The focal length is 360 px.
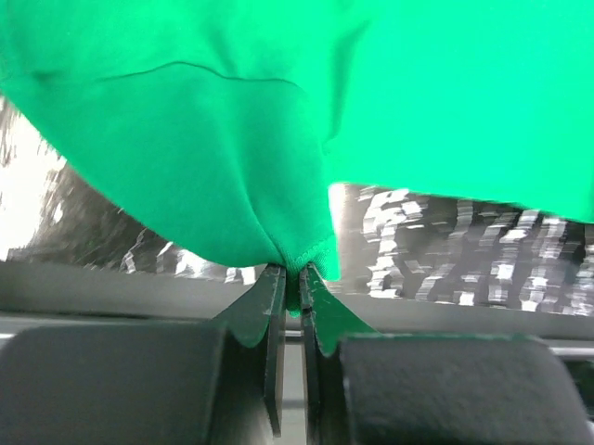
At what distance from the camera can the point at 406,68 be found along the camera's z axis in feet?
0.874

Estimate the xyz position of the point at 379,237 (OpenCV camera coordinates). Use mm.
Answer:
(64, 9, 286)

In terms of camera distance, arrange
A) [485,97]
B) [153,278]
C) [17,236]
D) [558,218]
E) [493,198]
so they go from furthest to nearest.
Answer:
1. [558,218]
2. [493,198]
3. [485,97]
4. [153,278]
5. [17,236]

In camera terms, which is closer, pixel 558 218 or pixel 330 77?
pixel 330 77

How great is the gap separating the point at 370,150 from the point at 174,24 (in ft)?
0.504

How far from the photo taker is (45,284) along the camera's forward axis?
0.642ft

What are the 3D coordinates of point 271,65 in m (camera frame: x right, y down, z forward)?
(-0.017, -0.099, 0.221)

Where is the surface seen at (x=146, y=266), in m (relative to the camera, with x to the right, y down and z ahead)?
(-0.091, 0.024, 0.216)

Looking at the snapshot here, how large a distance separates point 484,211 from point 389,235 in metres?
0.110

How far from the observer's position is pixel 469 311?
1.160ft

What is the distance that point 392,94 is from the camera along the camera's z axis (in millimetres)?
268

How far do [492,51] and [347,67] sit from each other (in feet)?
0.467

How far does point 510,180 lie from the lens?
327mm

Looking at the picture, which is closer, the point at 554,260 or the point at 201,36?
the point at 201,36

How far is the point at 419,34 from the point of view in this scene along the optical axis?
263 millimetres

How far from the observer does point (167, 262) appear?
221 millimetres

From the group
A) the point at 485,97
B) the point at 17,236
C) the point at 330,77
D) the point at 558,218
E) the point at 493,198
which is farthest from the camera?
the point at 558,218

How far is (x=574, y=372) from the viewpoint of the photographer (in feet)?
1.443

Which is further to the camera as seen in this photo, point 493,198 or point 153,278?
point 493,198

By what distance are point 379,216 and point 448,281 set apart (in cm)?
10.7

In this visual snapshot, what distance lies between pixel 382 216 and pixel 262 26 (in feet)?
0.518

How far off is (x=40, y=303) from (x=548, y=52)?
0.427 meters

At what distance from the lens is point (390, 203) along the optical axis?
0.931 feet
